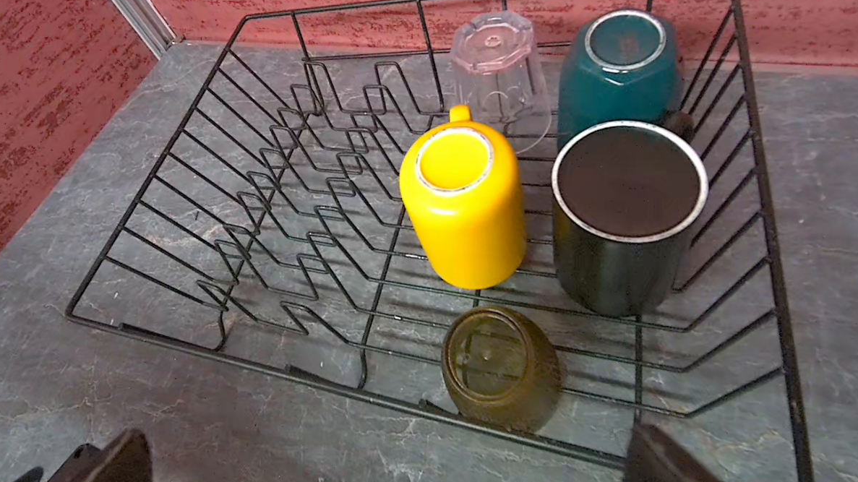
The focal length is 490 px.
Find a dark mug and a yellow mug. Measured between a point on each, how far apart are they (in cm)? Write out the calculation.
Dark mug: pixel (627, 172), depth: about 28.0 cm
Yellow mug: pixel (458, 172), depth: about 31.3 cm
Gap in the image plane: about 9.2 cm
Depth gap = 31.3 - 28.0 = 3.3 cm
Distance = sqrt(gap in the image plane^2 + depth gap^2) = sqrt(9.2^2 + 3.3^2) = 9.8 cm
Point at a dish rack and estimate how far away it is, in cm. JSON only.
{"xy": [261, 259], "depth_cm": 48.8}
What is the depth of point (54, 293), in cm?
55.5
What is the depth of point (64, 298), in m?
0.547
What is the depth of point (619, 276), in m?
0.286
